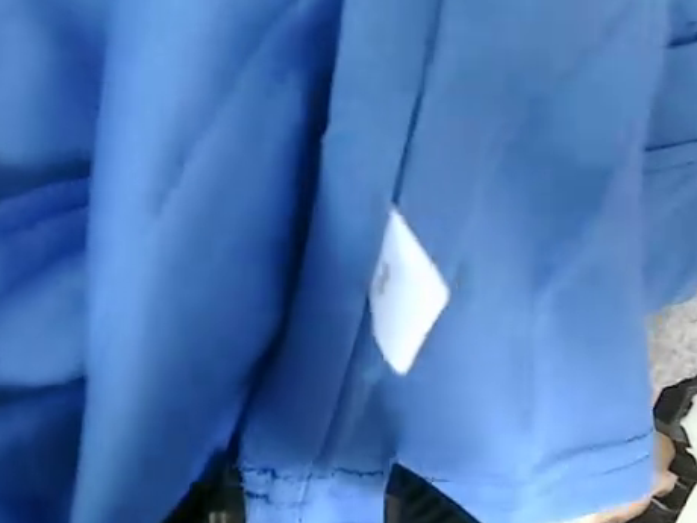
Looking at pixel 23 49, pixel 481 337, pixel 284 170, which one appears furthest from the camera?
pixel 481 337

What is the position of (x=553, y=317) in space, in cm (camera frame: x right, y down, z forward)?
(4.4, 1.2, 15.1)

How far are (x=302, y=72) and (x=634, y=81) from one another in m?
0.063

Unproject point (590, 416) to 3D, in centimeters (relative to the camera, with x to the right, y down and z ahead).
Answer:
(5.5, 3.5, 16.1)

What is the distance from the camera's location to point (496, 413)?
15.5 cm

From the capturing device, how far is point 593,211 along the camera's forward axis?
0.462 ft

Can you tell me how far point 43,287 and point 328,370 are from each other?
0.056 meters

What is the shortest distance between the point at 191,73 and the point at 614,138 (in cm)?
8.1

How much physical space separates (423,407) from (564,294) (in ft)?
0.124

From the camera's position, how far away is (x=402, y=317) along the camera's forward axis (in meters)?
0.134

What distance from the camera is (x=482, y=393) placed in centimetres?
15.2

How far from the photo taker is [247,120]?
0.106 metres

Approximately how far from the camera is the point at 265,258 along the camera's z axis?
0.395 feet

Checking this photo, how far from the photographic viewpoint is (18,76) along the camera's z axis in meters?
0.095

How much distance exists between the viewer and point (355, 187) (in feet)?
0.388

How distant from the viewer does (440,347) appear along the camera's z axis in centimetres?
14.6

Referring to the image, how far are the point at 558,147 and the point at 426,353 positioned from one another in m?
0.048

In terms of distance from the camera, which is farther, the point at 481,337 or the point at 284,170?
the point at 481,337

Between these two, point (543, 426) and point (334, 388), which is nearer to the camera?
point (334, 388)

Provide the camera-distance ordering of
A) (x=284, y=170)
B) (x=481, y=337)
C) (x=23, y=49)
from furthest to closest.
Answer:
1. (x=481, y=337)
2. (x=284, y=170)
3. (x=23, y=49)

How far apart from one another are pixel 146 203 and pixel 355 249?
0.039 metres

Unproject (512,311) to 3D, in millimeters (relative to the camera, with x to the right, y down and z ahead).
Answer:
(34, 11, 148)

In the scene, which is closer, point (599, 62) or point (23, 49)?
point (23, 49)
